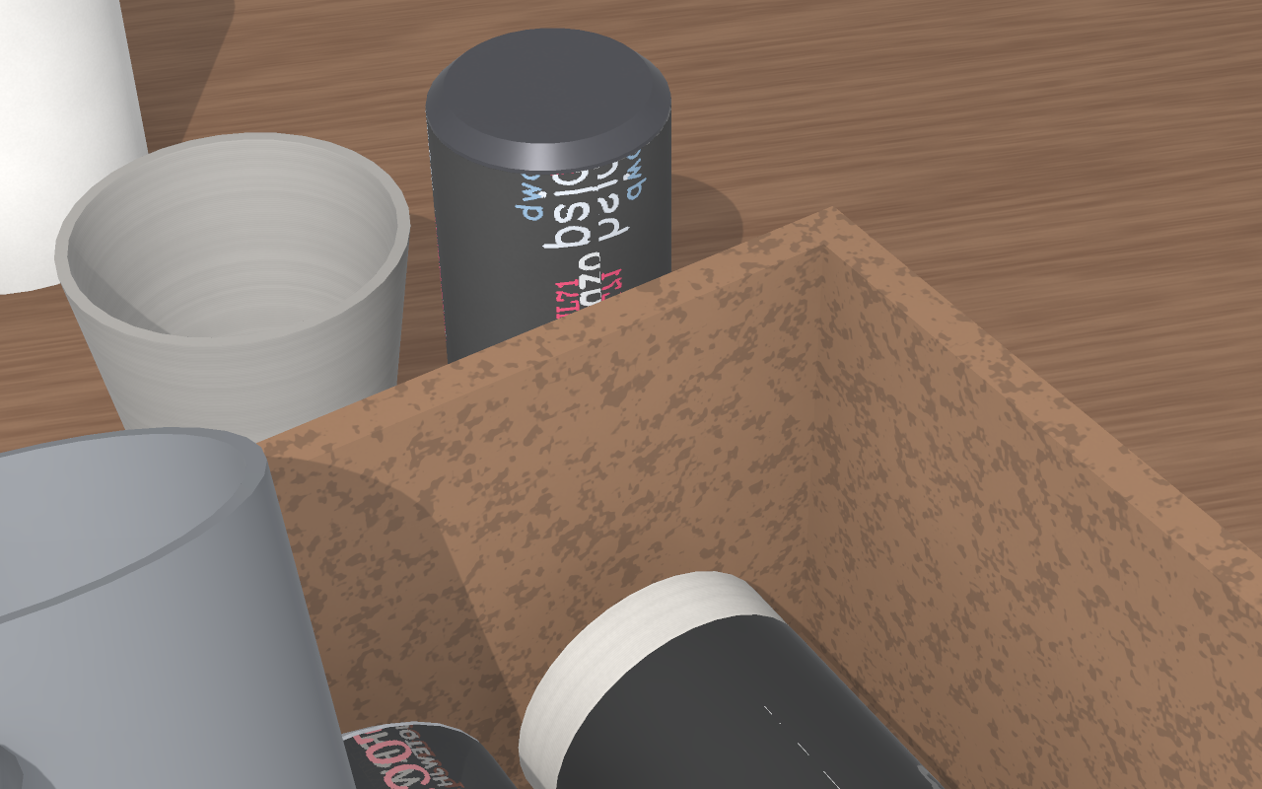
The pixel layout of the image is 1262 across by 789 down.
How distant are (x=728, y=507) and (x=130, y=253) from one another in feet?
0.55

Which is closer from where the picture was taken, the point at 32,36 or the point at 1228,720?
the point at 1228,720

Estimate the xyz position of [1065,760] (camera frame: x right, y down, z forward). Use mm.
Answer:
(88, 74, 446)

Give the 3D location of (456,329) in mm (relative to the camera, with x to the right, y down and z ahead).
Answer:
(-39, -15, 499)

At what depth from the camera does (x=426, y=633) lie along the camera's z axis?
452 millimetres

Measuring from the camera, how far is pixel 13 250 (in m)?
0.63

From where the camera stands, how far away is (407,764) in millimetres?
408

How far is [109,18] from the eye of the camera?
2.021 feet

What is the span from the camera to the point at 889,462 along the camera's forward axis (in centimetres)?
46.2

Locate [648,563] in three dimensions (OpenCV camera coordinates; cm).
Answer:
(0.4, 3.7, 48.0)

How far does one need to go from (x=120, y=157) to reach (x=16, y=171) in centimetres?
3.5

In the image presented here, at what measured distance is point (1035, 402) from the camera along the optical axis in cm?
41.4

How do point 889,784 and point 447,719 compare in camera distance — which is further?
point 447,719

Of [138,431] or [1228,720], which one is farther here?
[1228,720]

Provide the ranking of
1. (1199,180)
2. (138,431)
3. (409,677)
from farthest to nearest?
1. (1199,180)
2. (409,677)
3. (138,431)

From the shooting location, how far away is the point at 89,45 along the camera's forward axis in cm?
60.8

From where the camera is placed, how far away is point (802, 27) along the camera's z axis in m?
0.74

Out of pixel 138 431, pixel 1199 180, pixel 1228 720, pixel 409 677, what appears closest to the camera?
pixel 138 431

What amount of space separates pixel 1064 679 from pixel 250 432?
7.67 inches

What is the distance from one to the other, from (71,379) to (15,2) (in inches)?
4.05

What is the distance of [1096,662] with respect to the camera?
0.42 m

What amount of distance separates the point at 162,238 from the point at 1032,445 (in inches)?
9.50

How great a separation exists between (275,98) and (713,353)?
303 mm
